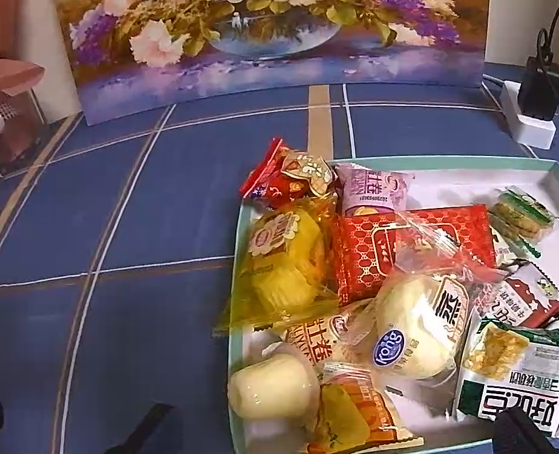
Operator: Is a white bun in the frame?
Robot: yes
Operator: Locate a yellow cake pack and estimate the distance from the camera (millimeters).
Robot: [284, 260], 208 millimeters
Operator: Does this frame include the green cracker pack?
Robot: yes
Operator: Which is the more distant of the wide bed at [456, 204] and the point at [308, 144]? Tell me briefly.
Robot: This image doesn't seem to have a wide bed in it.
